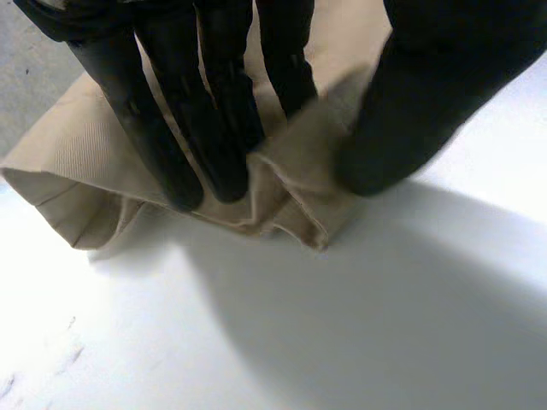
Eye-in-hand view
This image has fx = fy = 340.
range to point (281, 294): 0.13 meters
range to point (188, 318): 0.13 meters
range to point (185, 250): 0.16 meters
range to point (372, 288): 0.12 meters
range to point (40, 256): 0.21 meters
